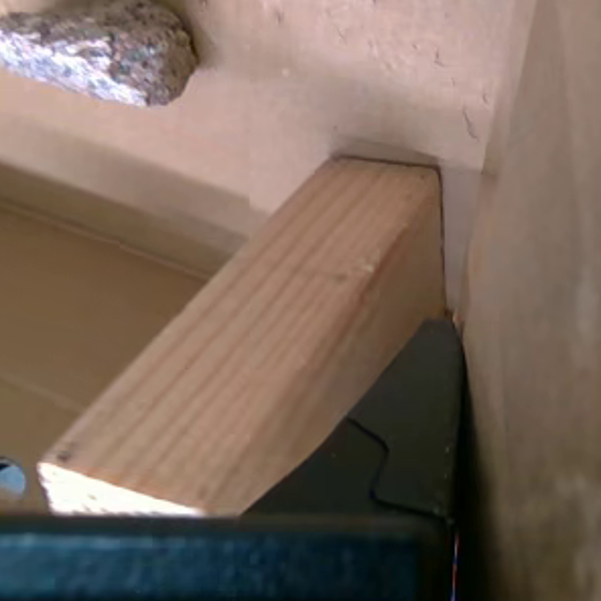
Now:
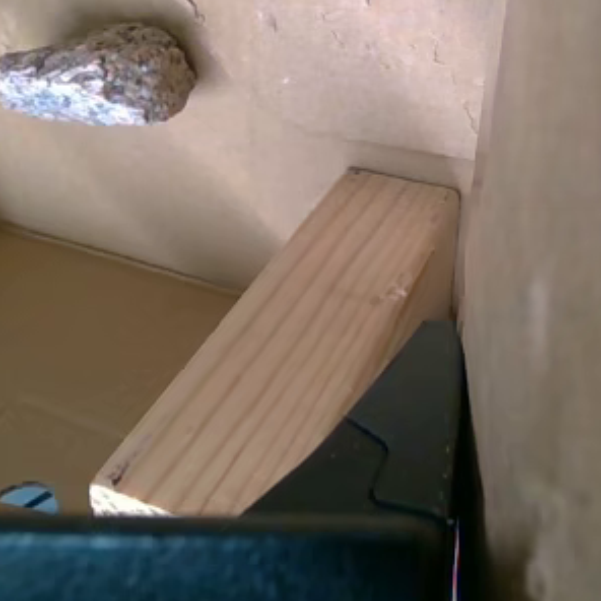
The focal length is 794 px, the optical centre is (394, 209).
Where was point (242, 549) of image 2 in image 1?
on the gripper
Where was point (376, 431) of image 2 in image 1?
on the gripper
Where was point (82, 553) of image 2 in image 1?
on the gripper
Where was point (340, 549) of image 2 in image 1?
on the gripper
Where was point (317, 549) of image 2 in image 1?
on the gripper
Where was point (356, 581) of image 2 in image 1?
on the gripper
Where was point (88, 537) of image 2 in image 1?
on the gripper
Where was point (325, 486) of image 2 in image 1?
on the gripper
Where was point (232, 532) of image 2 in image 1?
on the gripper
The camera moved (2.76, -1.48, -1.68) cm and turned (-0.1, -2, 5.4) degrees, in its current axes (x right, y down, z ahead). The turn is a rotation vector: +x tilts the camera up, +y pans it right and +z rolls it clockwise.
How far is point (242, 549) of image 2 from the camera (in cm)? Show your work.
Match in image 1: it moves with the camera, so can't triangulate
Estimated depth ≈ 3.5 cm
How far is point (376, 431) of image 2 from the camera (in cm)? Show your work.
Match in image 1: it moves with the camera, so can't triangulate
Estimated depth ≈ 7.1 cm
